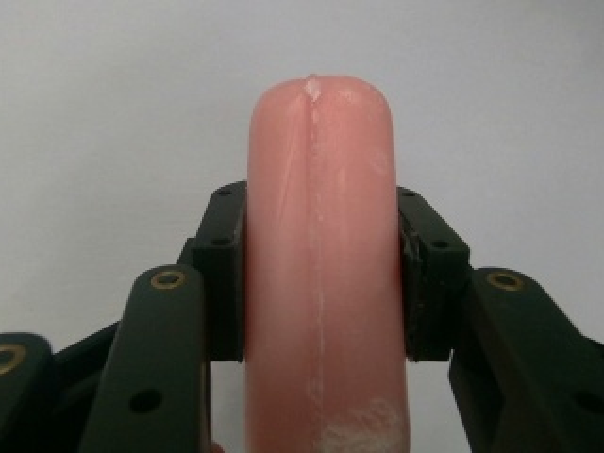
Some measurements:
Identify whichever of the spot at pixel x=63, y=176 and the spot at pixel x=299, y=134 lies farther from the camera. Answer in a sentence.
The spot at pixel x=63, y=176 is further.
Estimate the true distance between the pink sausage located at x=321, y=255 and the spot at pixel x=336, y=323. Tell me briefly.
About 1.2 centimetres.
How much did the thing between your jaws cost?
I can't tell its price from a photo.
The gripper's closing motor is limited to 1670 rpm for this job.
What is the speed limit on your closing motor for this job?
1670 rpm
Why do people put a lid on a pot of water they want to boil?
It traps heat, so the water boils sooner.
Where along the depth axis is the spot at pixel x=342, y=21, counting from the camera? Answer in a sentence.
The spot at pixel x=342, y=21 sits about 20.8 centimetres away.
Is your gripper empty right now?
No, it's holding something.
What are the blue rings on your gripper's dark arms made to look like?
The rings aren't blue; they're brass-coloured.
